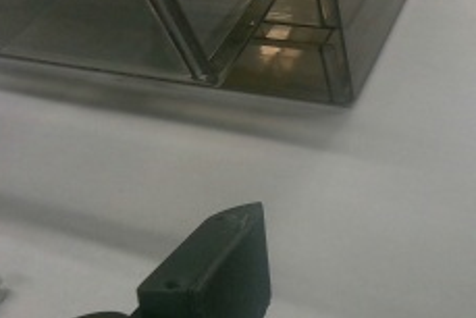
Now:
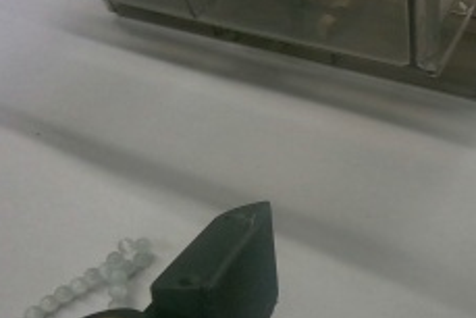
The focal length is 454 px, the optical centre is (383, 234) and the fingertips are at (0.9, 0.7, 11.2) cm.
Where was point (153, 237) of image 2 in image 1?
[5, 273]
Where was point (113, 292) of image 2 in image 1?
out of view
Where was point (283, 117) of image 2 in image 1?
[148, 140]
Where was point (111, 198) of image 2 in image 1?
out of view
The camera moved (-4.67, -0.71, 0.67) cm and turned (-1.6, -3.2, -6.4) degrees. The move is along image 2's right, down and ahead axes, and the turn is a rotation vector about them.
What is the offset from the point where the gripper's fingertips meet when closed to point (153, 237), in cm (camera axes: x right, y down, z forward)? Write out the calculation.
Match in image 1: (5, 273)
Lens distortion: small
With the camera's turn undone = (5, 273) rotated by (1.6, 3.2, 6.4) degrees = (45, 220)
Disparity in x = 45 - 153 = -108 px
Pixels from centre = 45 - 383 = -338 px
Depth = (focal length * move right - pixels from centre * move ahead) / disparity = (454 * (-4.67) - (-338) * 0.67) / (-108) = (-2120.18 - (-226.46)) / (-108) = -1893.72 / (-108) = 17.5 cm
Right of the camera = (x - centre x) * depth / focal length = (153 - 383) * 17.5 / 454 = -8.9 cm
Down from the camera = (y - centre y) * depth / focal length = (237 - 234) * 17.5 / 454 = 0.1 cm
Offset = (right, down, depth) - fingertips = (-8.9, 0.1, 17.5) - (0.9, 0.7, 11.2) = (-9.8, -0.6, 6.3) cm
Between the fingers? no
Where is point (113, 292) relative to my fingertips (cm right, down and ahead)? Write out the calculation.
Match in image 1: out of view, so can't triangulate
Estimated depth ≈ 15.8 cm
Right of the camera = (x - centre x) * depth / focal length = (113 - 383) * 15.8 / 454 = -9.4 cm
Down from the camera = (y - centre y) * depth / focal length = (292 - 234) * 15.8 / 454 = 2.0 cm
Offset = (right, down, depth) - fingertips = (-9.4, 2.0, 15.8) - (0.9, 0.7, 11.2) = (-10.3, 1.3, 4.6) cm
Between the fingers? no
